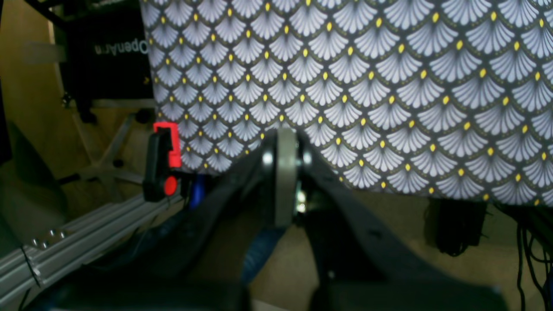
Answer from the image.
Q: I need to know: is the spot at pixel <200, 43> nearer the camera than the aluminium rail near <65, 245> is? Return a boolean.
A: true
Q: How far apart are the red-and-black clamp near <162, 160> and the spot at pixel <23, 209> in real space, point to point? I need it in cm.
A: Around 97.3 cm, point to point.
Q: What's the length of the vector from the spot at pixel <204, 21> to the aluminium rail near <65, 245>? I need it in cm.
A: Around 48.0 cm, point to point.
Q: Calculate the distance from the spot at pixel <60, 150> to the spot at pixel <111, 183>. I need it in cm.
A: They're about 48.1 cm apart.
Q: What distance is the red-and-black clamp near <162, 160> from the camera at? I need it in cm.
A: Depth: 27.2 cm.
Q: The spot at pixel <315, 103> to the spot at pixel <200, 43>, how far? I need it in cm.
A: It's about 13.4 cm.
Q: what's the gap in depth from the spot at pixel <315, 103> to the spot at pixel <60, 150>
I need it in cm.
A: I'd say 120.2 cm.
